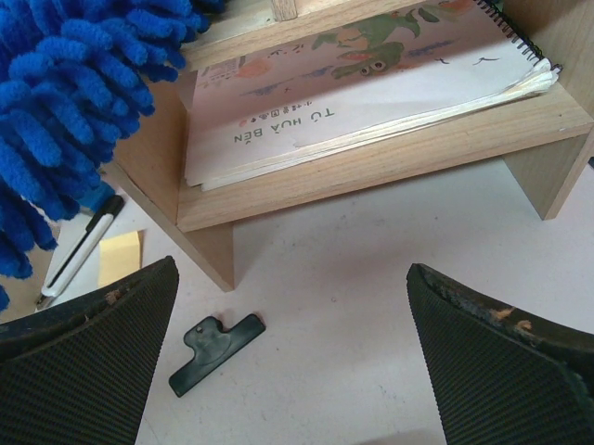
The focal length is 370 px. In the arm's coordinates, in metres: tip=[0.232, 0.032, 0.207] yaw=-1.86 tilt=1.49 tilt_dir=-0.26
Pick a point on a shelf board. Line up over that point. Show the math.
Shelf board: at (549, 118)
Going straight down, the gripper lands at: (352, 381)
Gap right in the image ~ 0.165 m
Gap up in the image ~ 0.143 m
Image right, in the arm's axes = (cos(yaw), sin(yaw)) = (cos(-1.86), sin(-1.86)) = (-0.285, -0.958)
Image up, in the arm's axes = (-sin(yaw), cos(yaw)) = (0.958, -0.285)
Move = gap right * image right + gap up * image up = 0.165 * (-0.285, -0.958) + 0.143 * (0.958, -0.285) = (0.090, -0.199) m
Goal = tip + move = (0.232, 0.032) + (0.090, -0.199) = (0.322, -0.167) m
Length of the move = sqrt(0.090**2 + (-0.199)**2) = 0.218 m
Already lined up (within 0.02 m)? 0.218 >= 0.02, so no
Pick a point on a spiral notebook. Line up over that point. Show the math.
Spiral notebook: at (378, 78)
Going straight down, the gripper lands at: (352, 381)
Gap right in the image ~ 0.053 m
Gap up in the image ~ 0.200 m
Image right, in the arm's axes = (cos(yaw), sin(yaw)) = (cos(-1.86), sin(-1.86)) = (-0.285, -0.958)
Image up, in the arm's axes = (-sin(yaw), cos(yaw)) = (0.958, -0.285)
Move = gap right * image right + gap up * image up = 0.053 * (-0.285, -0.958) + 0.200 * (0.958, -0.285) = (0.176, -0.108) m
Goal = tip + move = (0.232, 0.032) + (0.176, -0.108) = (0.408, -0.076) m
Length of the move = sqrt(0.176**2 + (-0.108)**2) = 0.206 m
Already lined up (within 0.02 m)? 0.206 >= 0.02, so no
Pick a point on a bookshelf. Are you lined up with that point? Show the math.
Bookshelf: at (541, 134)
Going straight down, the gripper lands at: (352, 381)
Gap right in the image ~ 0.156 m
Gap up in the image ~ 0.130 m
Image right, in the arm's axes = (cos(yaw), sin(yaw)) = (cos(-1.86), sin(-1.86)) = (-0.285, -0.958)
Image up, in the arm's axes = (-sin(yaw), cos(yaw)) = (0.958, -0.285)
Move = gap right * image right + gap up * image up = 0.156 * (-0.285, -0.958) + 0.130 * (0.958, -0.285) = (0.080, -0.186) m
Goal = tip + move = (0.232, 0.032) + (0.080, -0.186) = (0.312, -0.154) m
Length of the move = sqrt(0.080**2 + (-0.186)**2) = 0.202 m
Lined up (within 0.02 m)? 0.202 >= 0.02, so no
